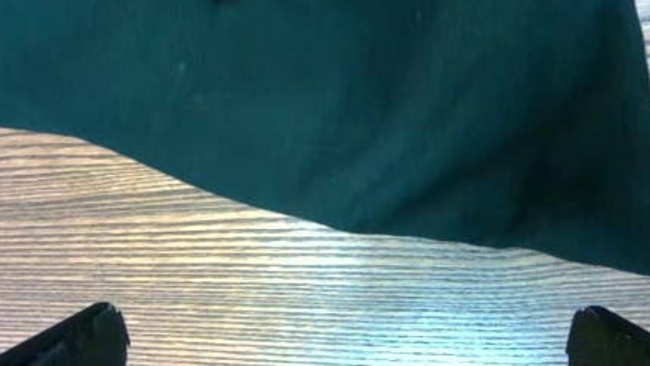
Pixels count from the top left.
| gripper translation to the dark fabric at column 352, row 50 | 0.2 centimetres right; 2.8 centimetres up; 12.1 centimetres forward |
